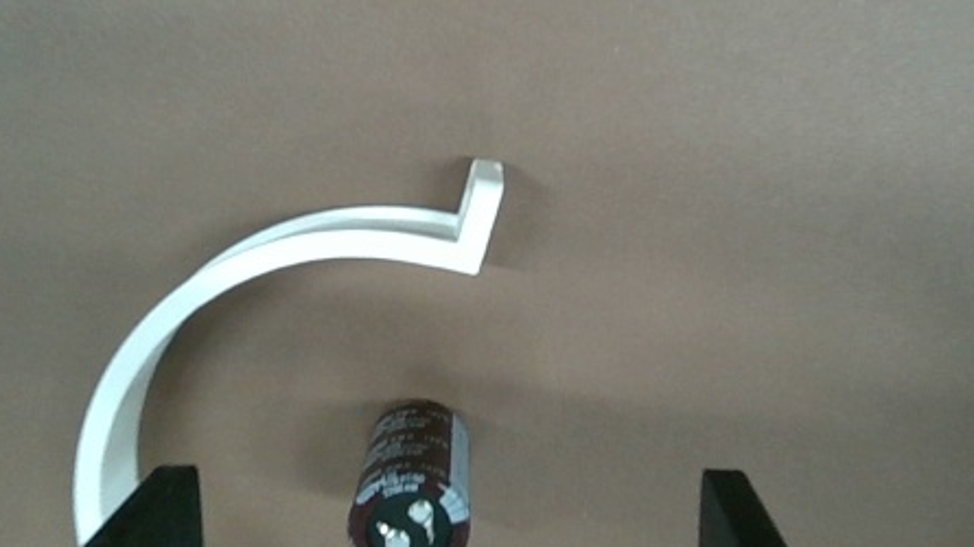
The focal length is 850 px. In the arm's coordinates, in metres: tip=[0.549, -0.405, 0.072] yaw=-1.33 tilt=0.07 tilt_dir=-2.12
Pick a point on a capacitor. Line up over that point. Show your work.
Capacitor: at (412, 491)
Spot straight below the gripper: (453, 376)
Offset right in the image ≈ -0.010 m
Offset up in the image ≈ -0.011 m
Image right, in the arm's axes = (cos(yaw), sin(yaw)) = (cos(-1.33), sin(-1.33)) = (0.238, -0.971)
Image up, in the arm's axes = (-sin(yaw), cos(yaw)) = (0.971, 0.238)
Move = offset right * image right + offset up * image up = -0.010 * (0.238, -0.971) + (-0.011) * (0.971, 0.238) = (-0.013, 0.007) m
Goal = tip + move = (0.549, -0.405) + (-0.013, 0.007) = (0.536, -0.398) m
Distance to move = sqrt((-0.013)^2 + 0.007^2) = 0.015 m
Lined up already (within 0.02 m)? 0.015 < 0.02, so yes
